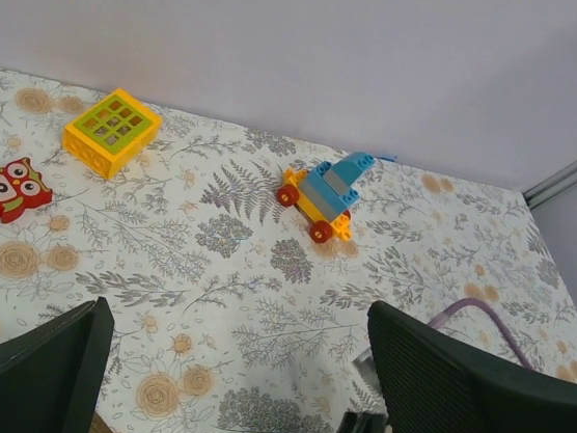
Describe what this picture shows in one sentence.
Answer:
Two dark gripper fingers are spread over a table with a botanical-patterned covering, where a few colourful toys lie near a plain pale wall.
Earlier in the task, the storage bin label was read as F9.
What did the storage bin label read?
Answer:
The storage bin label read F9.
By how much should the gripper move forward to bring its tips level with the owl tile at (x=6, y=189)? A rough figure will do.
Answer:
23 cm.
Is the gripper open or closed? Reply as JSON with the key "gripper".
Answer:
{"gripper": "open"}
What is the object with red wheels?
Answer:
A toy vehicle
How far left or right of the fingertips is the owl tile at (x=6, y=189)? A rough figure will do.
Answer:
Left: 22 cm.
